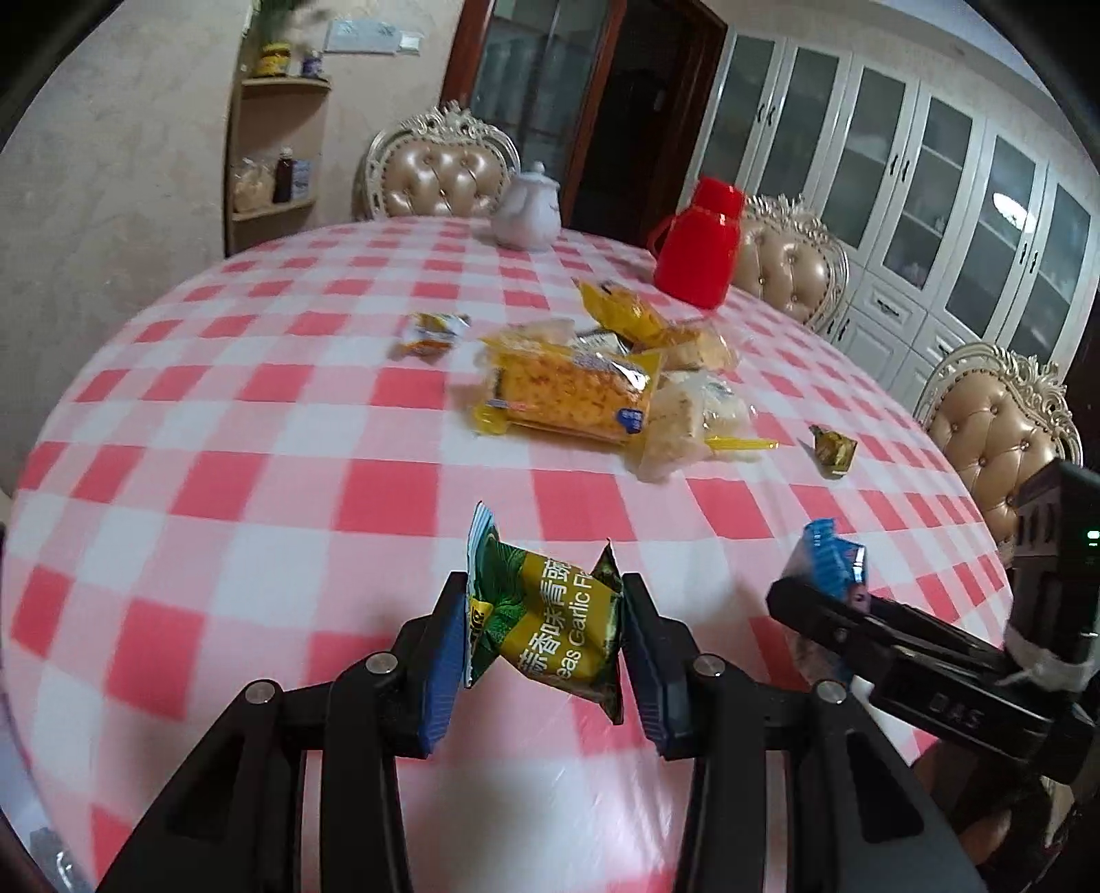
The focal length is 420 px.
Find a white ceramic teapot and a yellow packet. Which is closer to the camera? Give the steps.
White ceramic teapot: at (529, 218), depth ≈ 61.3 cm
Yellow packet: at (597, 395), depth ≈ 26.8 cm
Compare the depths: 26.8 < 61.3
Closer to the camera: yellow packet
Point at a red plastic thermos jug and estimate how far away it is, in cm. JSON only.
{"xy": [696, 258], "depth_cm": 60.5}
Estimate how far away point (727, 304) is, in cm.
72.3
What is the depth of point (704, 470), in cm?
29.5
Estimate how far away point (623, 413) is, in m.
0.268
